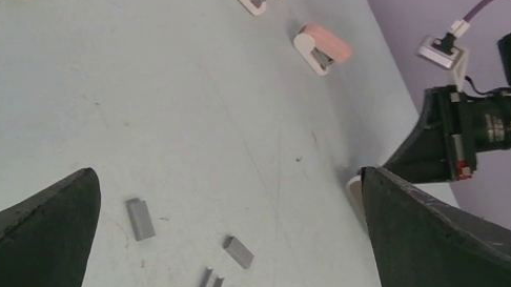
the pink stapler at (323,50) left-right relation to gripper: right
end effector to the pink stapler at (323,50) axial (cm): 33.2
